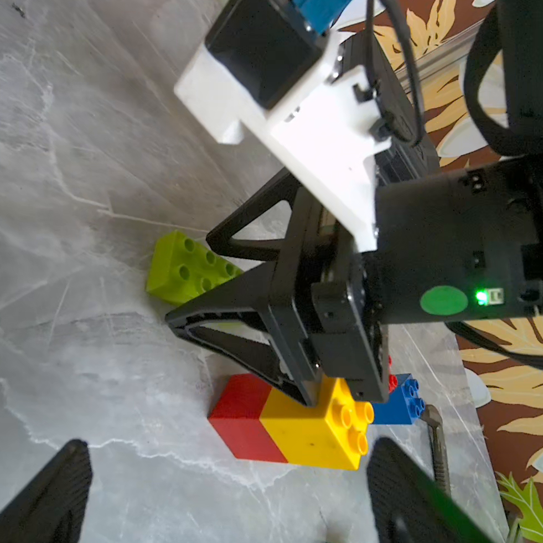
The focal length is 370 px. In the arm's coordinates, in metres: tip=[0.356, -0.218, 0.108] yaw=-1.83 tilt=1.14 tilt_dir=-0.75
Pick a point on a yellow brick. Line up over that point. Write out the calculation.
Yellow brick: pixel (317, 435)
Going straight down, the gripper lands at: (66, 457)
Gap right in the picture ≈ 0.085 m
Gap up in the picture ≈ 0.008 m
Picture right, in the arm's axes = (cos(yaw), sin(yaw)) = (cos(-1.83), sin(-1.83)) = (-0.256, -0.967)
Picture up, in the arm's axes = (-sin(yaw), cos(yaw)) = (0.967, -0.256)
Move = gap right · picture right + gap up · picture up = 0.085 · (-0.256, -0.967) + 0.008 · (0.967, -0.256) = (-0.014, -0.084) m
Target = tip + move = (0.356, -0.218) + (-0.014, -0.084) = (0.342, -0.302) m
Length of the move = √((-0.014)² + (-0.084)²) = 0.085 m
Lined up to begin with (within 0.02 m)? 0.085 ≥ 0.02, so no
